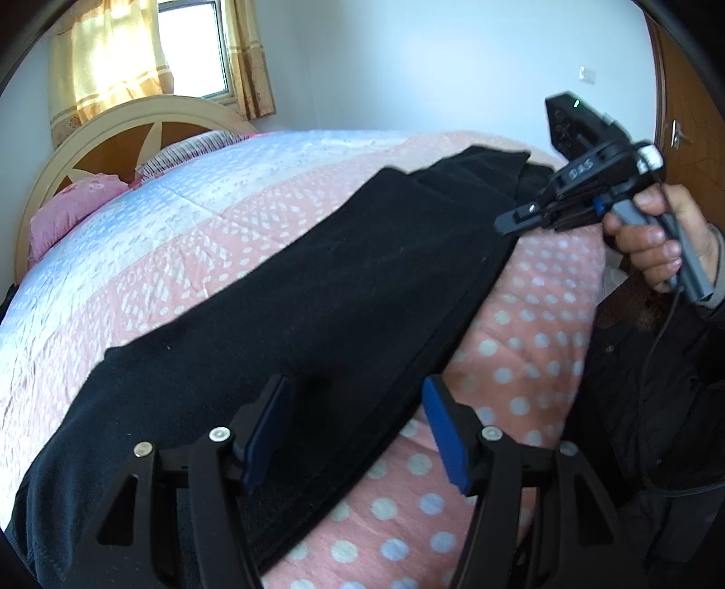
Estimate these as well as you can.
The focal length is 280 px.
(1) How far is pixel (292, 96) from me, looking through this camera? I need it in inches.
Solution: 65.5 in
(2) Need the farther of pixel (384, 418) and the black pants located at (317, 280) from the camera.
Solution: the black pants located at (317, 280)
(3) Is the gap between the camera and pixel (352, 525) smaller than 9 in?
Solution: yes
(4) From this vantage point, how far off is pixel (333, 512)? I need it in inches.
Solution: 3.9 in
(5) Camera distance of pixel (222, 160)? I need it in inches.
Solution: 30.5 in
(6) For pixel (377, 75) and pixel (452, 430), whose distance to the camera is larger?
Solution: pixel (377, 75)
(7) Report the point-to-point distance between the black pants located at (317, 280) and pixel (384, 418). I need it in inches.
Solution: 4.6 in
